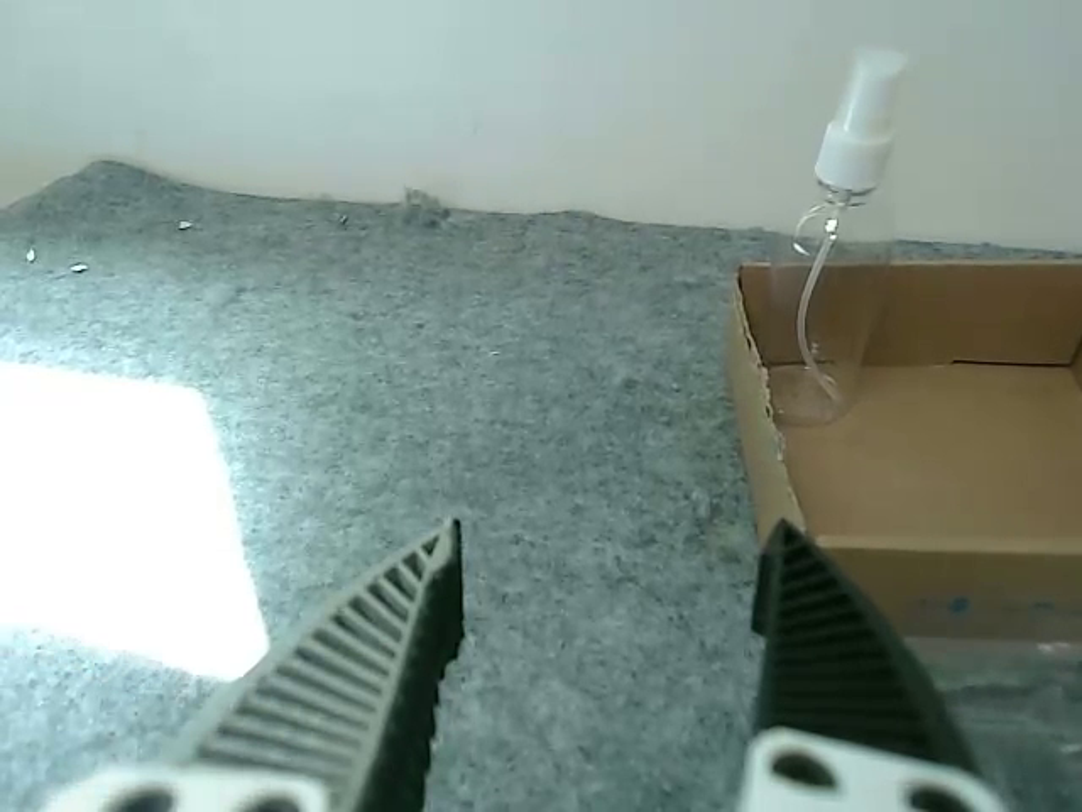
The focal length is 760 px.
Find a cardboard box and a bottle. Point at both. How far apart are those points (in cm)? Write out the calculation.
Cardboard box: pixel (940, 491), depth ≈ 36.6 cm
Bottle: pixel (829, 269), depth ≈ 35.4 cm
Offset across the image ≈ 11.9 cm
Depth offset = 36.6 − 35.4 = 1.2 cm
Total distance = √(offset across the image² + depth offset²) = √(11.9² + 1.2²) = 12.0 cm
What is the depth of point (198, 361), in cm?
46.3
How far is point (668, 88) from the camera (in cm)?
54.3
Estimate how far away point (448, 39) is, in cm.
55.3
